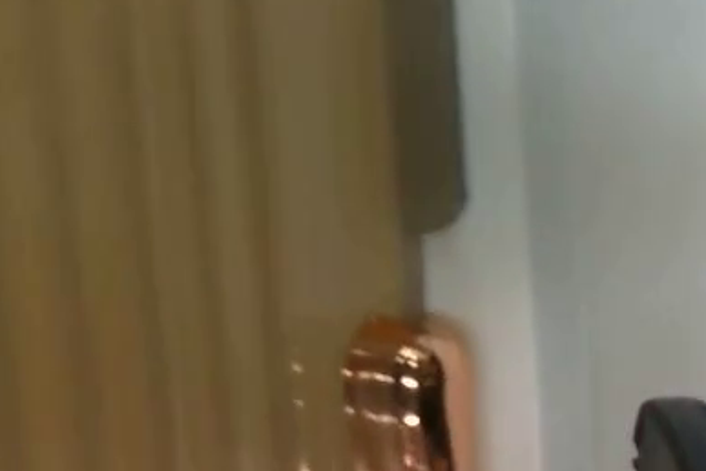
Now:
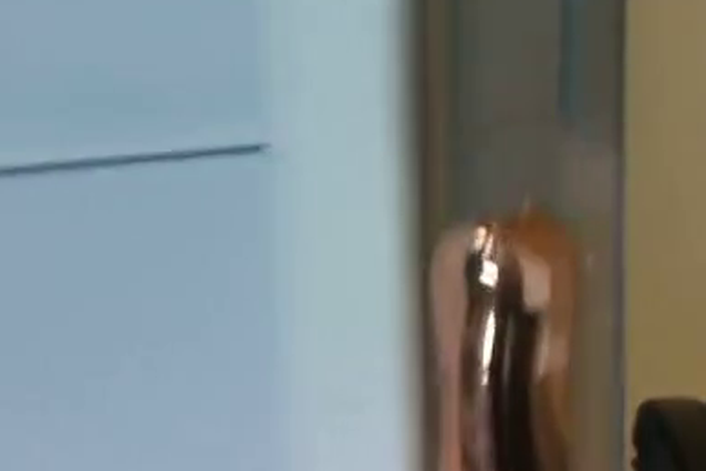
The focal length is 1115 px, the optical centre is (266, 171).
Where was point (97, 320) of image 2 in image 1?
out of view
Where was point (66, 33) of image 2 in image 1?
out of view
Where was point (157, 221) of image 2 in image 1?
out of view
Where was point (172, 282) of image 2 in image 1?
out of view
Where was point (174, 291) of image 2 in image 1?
out of view
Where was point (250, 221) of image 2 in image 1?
out of view
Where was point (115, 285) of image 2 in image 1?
out of view
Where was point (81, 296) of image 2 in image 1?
out of view
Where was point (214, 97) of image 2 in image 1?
out of view
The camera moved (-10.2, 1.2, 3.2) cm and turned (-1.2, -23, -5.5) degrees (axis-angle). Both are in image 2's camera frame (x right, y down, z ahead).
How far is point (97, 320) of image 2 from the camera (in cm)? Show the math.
In image 1: out of view, so can't triangulate
Depth ~ 42.6 cm
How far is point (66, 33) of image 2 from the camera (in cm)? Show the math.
In image 1: out of view, so can't triangulate
Depth ~ 40.8 cm
